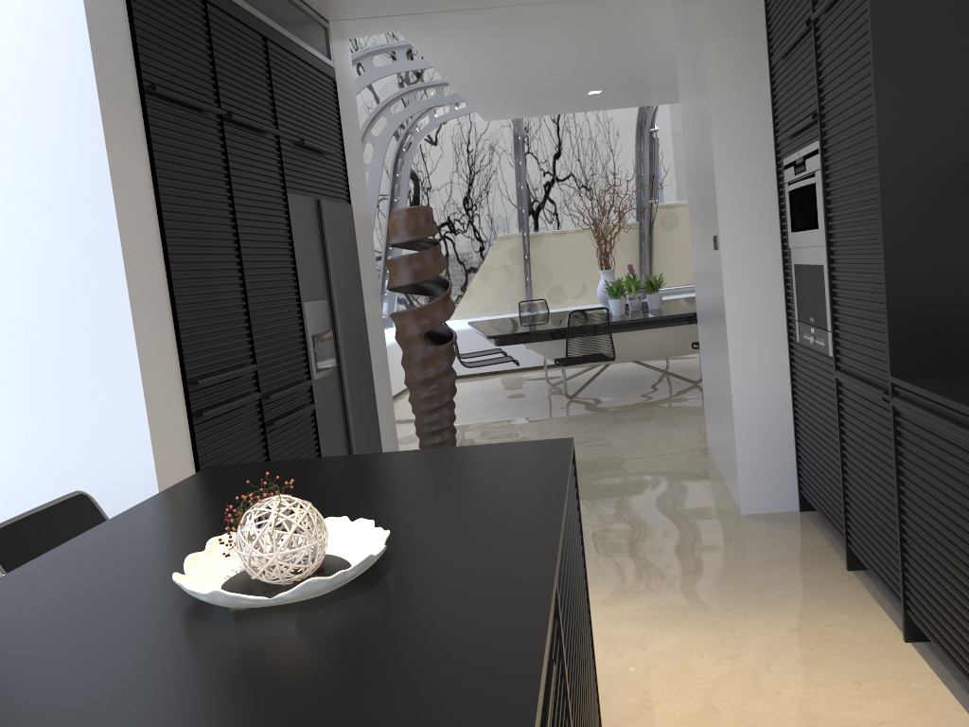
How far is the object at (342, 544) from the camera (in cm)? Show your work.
Endpoints: (173, 581), (385, 546)
True span ≈ 34.4 cm
Span in pixels = √((385 - 173)² + (581 - 546)²) = 215 px
Focal length ≈ 840 px
Distance from the camera = focal length · true span / span in pixels = 840 · 34.4 / 215 = 134.4 cm
